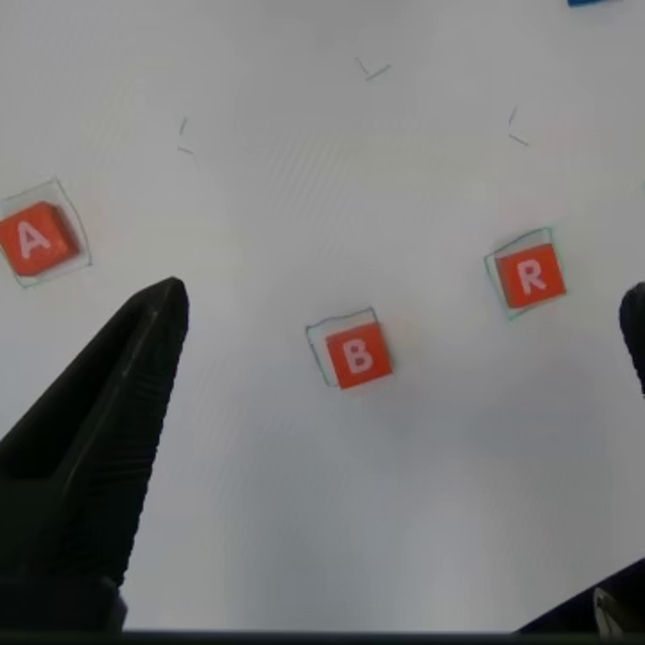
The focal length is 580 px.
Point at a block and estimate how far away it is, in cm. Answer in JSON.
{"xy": [33, 235], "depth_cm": 29.8}
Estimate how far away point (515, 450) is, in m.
0.34
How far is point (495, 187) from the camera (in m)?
0.33
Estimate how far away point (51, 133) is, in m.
0.31
